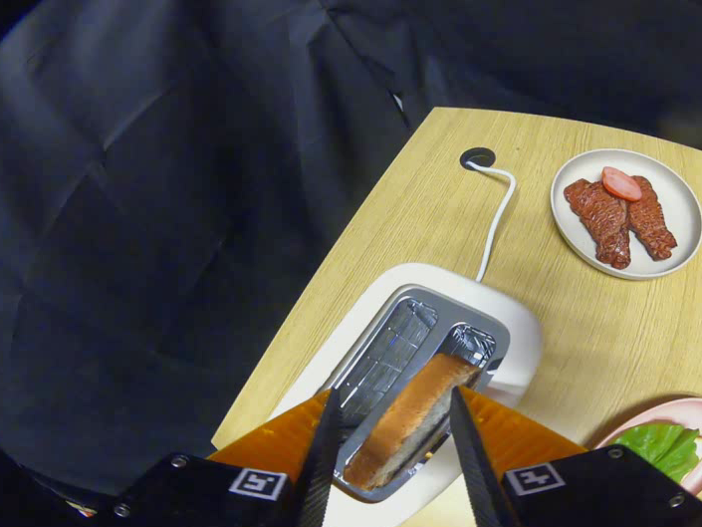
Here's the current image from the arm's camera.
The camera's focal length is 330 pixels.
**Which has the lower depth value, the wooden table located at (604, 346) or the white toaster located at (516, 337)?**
the white toaster

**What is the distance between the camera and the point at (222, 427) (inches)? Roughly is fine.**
18 in

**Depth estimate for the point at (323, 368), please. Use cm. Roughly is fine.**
20 cm

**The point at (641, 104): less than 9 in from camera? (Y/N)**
N

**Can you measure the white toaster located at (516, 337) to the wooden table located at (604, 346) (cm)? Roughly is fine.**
19 cm

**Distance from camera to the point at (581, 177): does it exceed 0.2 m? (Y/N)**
Y

